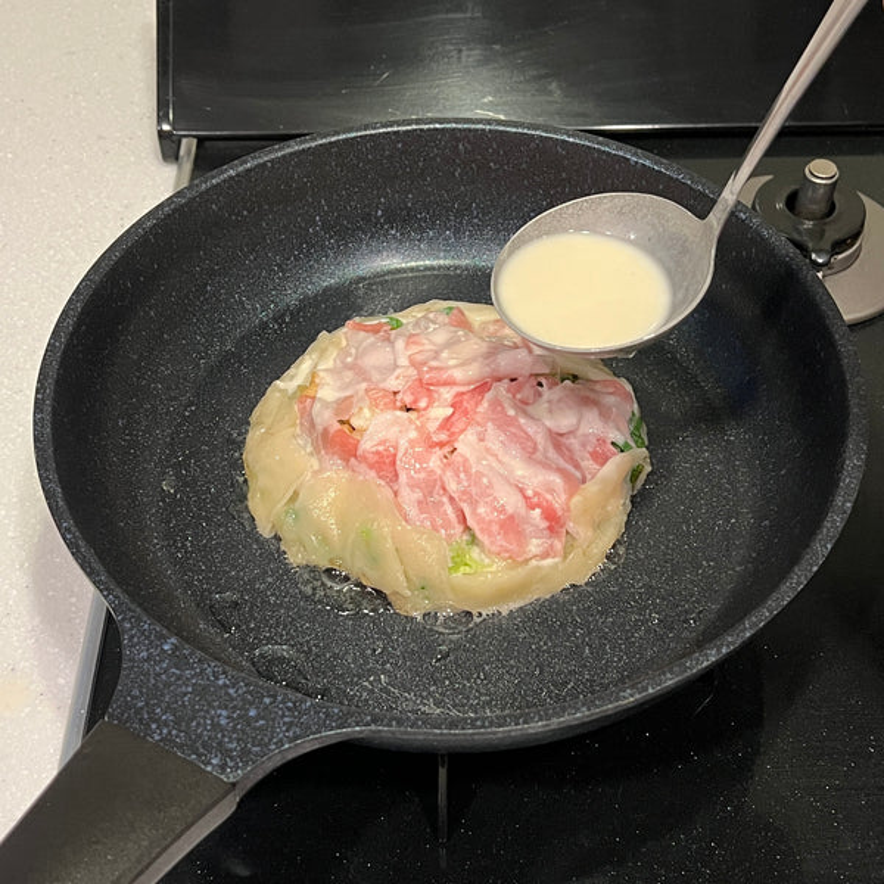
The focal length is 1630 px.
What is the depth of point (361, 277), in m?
0.63
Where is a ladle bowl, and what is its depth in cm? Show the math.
Pixel: (641, 232)
Endpoints: (500, 255), (715, 249)
Size in the image = sqrt((715 - 500)^2 + (255 - 249)^2) = 215 px
Physical size: about 7.4 cm
Distance from the camera = focal length * physical size / size in the image = 1630 * 7.4 / 215 = 56.1 cm
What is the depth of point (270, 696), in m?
0.44
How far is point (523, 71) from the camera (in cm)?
69.5
